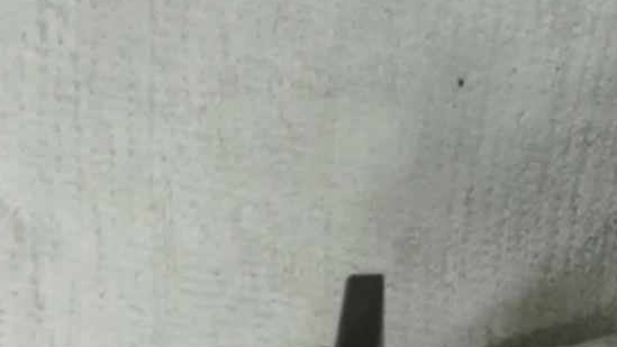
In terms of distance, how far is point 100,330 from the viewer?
237 mm

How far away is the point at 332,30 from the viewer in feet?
0.678

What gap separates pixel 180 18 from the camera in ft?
0.695

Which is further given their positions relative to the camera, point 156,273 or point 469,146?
point 156,273

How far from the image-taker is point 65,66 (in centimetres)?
22.0

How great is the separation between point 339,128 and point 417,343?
64mm

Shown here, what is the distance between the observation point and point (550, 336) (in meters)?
0.223

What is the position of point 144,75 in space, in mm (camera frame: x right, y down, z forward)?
(-41, -25, 219)

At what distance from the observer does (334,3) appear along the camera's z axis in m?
0.205

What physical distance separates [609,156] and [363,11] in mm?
73

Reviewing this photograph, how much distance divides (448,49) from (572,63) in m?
0.032

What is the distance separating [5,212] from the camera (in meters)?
0.232

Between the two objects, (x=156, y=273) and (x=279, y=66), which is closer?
(x=279, y=66)

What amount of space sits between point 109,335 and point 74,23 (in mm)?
85

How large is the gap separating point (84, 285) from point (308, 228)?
64mm

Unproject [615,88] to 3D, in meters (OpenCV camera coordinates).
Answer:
(0.079, -0.022, 0.205)

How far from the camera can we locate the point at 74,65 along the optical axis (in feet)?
0.722

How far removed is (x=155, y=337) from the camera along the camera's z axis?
0.236 meters

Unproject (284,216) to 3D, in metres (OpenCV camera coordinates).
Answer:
(-0.006, 0.011, 0.222)

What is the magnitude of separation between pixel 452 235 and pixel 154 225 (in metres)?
0.081
